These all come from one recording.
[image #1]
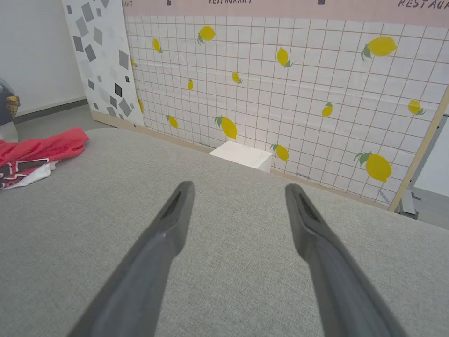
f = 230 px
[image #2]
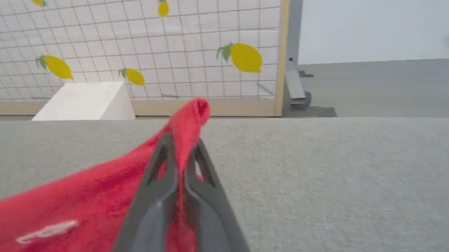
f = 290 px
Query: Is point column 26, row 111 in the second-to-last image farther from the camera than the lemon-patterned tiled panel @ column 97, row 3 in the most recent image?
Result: Yep.
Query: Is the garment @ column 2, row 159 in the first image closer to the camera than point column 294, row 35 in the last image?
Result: Yep.
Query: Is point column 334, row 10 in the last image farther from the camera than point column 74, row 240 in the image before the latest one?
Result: Yep.
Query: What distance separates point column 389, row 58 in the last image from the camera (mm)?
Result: 999 millimeters.
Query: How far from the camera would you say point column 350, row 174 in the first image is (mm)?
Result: 828 millimeters.
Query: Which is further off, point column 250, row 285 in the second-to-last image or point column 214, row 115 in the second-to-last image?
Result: Point column 214, row 115 in the second-to-last image.
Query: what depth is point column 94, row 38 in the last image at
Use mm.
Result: 802 millimeters.
